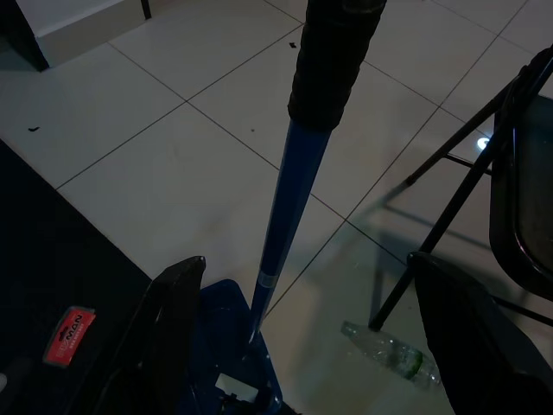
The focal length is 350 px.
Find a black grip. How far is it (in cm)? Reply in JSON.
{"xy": [337, 35], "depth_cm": 6.1}
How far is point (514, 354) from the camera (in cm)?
6.5
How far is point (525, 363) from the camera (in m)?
0.064
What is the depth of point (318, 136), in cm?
8.2
